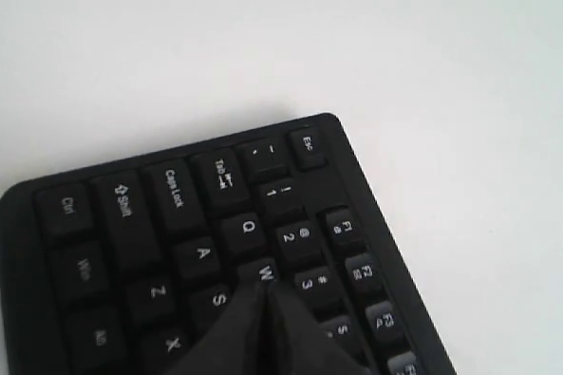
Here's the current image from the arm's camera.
(1) am i left of the keyboard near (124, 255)
Answer yes or no.
Solution: no
(2) Distance the end effector must still advance to draw level with the keyboard? Answer in a sentence.
Solution: Ignoring sideways offset, the keyboard is ahead of the fingertips along the tool axis by 0.05 m.
